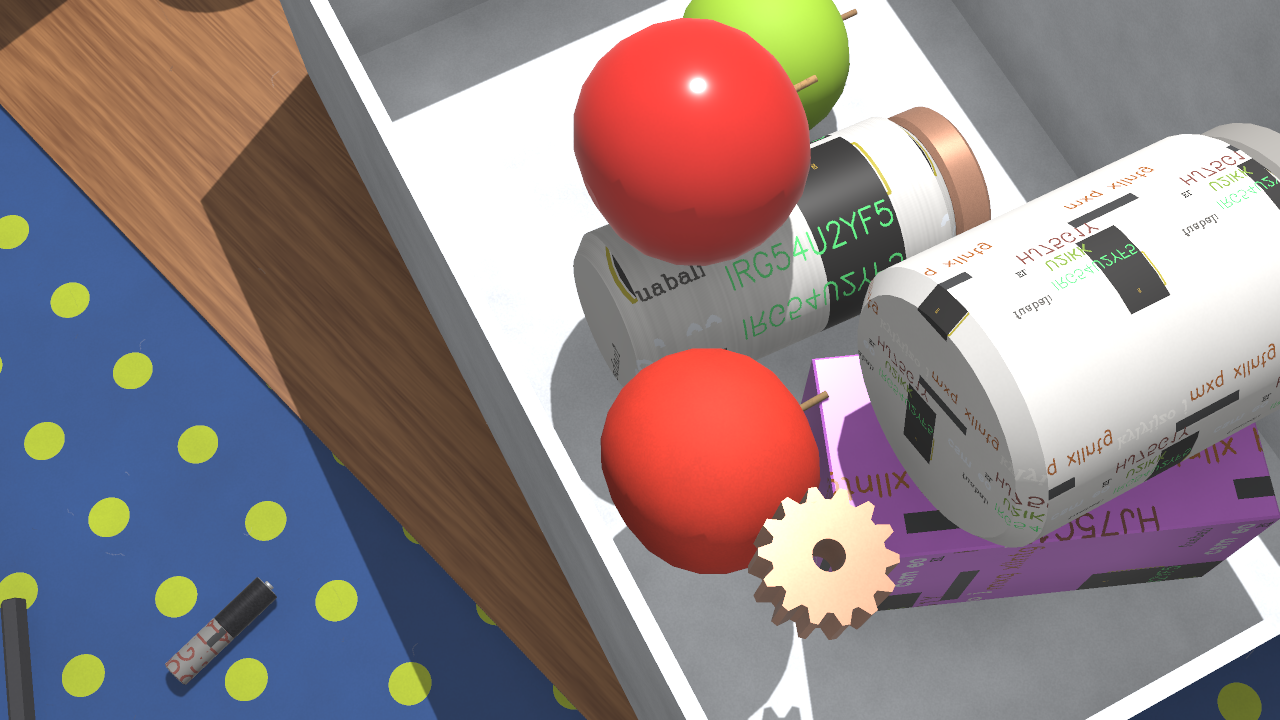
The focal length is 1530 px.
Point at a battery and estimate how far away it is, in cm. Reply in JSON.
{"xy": [221, 630], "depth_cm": 54.6}
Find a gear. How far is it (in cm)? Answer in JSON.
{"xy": [830, 541], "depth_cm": 44.9}
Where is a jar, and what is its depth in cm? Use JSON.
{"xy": [805, 265], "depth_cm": 53.1}
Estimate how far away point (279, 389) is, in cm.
58.8
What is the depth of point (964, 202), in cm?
55.0
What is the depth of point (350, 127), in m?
0.54
